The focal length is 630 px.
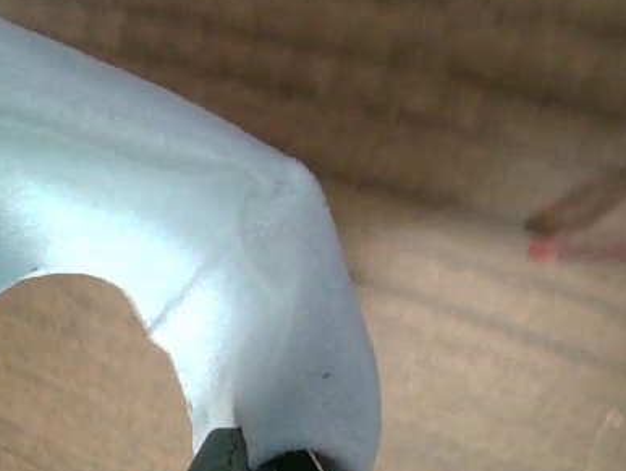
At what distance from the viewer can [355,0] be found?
11.8 centimetres

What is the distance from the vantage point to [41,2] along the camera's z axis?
130 millimetres

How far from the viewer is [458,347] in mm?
139

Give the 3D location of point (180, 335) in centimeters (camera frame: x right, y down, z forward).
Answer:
(-2.6, 2.0, 12.3)

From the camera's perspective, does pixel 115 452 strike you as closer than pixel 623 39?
No

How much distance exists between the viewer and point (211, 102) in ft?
0.428

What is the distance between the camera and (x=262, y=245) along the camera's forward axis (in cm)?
10.1

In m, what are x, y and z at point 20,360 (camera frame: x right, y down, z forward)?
(-0.083, 0.035, 0.170)

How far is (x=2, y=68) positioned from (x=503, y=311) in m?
0.104

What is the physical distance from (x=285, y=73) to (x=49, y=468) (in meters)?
0.140

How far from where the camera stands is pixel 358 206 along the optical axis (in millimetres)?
132

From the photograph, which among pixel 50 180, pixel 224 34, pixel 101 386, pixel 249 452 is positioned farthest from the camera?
pixel 101 386

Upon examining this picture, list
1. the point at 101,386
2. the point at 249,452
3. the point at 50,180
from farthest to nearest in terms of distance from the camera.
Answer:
the point at 101,386, the point at 50,180, the point at 249,452

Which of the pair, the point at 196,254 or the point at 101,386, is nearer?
the point at 196,254

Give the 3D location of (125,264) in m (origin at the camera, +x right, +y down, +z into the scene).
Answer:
(-0.036, 0.006, 0.118)

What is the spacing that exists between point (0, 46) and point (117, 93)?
0.018 metres

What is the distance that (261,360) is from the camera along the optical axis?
0.097 metres

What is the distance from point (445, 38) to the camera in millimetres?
117

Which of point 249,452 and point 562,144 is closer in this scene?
point 249,452

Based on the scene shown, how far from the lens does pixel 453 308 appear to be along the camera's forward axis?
0.136 metres

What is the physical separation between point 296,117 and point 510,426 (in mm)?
82

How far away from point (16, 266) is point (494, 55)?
95 millimetres
